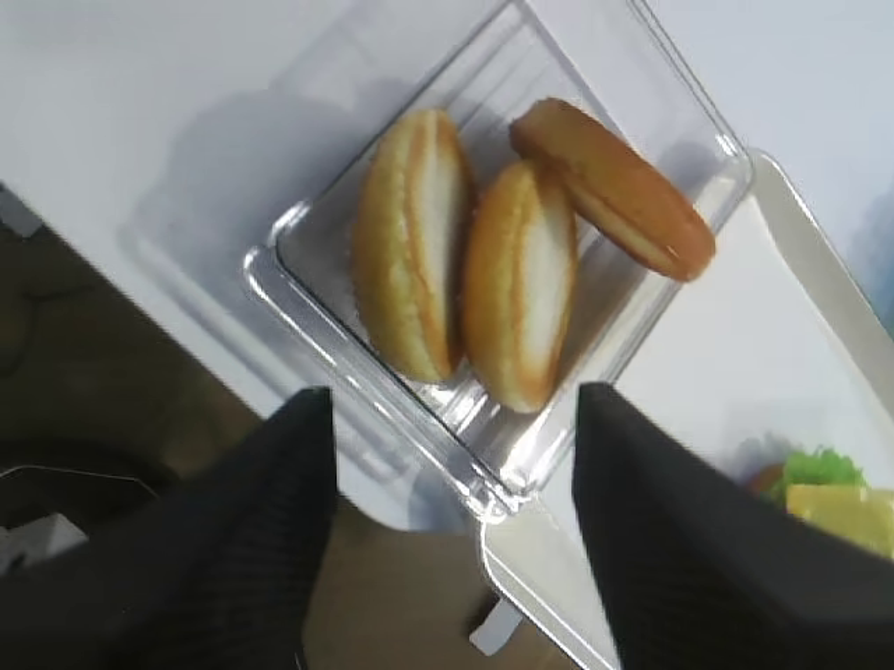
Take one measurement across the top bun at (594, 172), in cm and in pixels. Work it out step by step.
Actual span ≈ 8.8 cm
Edge pixels: (526, 113), (705, 267)
Apparent span = sqrt((705 - 526)^2 + (267 - 113)^2) = 236 px
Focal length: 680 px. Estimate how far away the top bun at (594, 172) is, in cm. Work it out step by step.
Distance = focal length * actual span / apparent span = 680 * 8.8 / 236 = 25.4 cm
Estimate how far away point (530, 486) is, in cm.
25.6
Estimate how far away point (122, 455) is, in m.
1.00
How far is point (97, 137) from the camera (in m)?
0.24
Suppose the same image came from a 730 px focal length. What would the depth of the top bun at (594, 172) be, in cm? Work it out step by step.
Distance = focal length * actual span / apparent span = 730 * 8.8 / 236 = 27.2 cm
